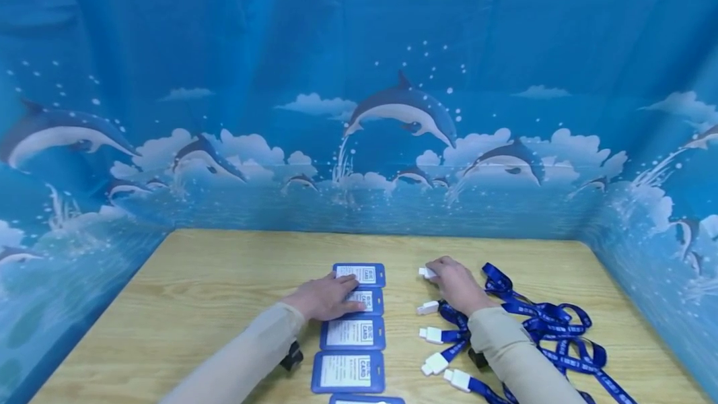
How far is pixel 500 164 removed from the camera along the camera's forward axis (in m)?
0.599

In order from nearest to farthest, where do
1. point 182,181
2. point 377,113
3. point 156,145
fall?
1. point 377,113
2. point 156,145
3. point 182,181

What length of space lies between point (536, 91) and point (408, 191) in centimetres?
29.4

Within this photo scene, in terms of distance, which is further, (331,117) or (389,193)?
(389,193)

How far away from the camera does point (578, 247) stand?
0.741 metres

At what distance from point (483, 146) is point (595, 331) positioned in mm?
413

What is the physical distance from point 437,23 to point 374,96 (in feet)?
0.464

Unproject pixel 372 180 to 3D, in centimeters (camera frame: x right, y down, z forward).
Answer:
(2.8, -4.8, 64.6)

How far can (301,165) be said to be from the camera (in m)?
0.620

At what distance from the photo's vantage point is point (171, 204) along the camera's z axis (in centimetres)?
72.2

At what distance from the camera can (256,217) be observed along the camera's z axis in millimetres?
748

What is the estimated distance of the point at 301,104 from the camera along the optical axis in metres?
0.527

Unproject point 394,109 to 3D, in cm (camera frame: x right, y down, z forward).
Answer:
(5.9, -17.1, 52.8)

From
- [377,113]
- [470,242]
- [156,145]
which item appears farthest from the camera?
[470,242]

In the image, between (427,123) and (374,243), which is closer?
(427,123)

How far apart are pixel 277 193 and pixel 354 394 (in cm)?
42.9

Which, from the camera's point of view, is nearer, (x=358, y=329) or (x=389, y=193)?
(x=358, y=329)

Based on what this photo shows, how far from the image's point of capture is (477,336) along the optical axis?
46.6cm

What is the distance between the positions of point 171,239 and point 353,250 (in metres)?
0.426

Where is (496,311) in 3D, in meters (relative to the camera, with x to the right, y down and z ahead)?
(0.206, 0.181, 0.476)

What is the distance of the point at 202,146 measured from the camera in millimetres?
623

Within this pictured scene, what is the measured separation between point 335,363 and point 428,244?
360mm

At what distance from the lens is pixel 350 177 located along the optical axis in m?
0.636
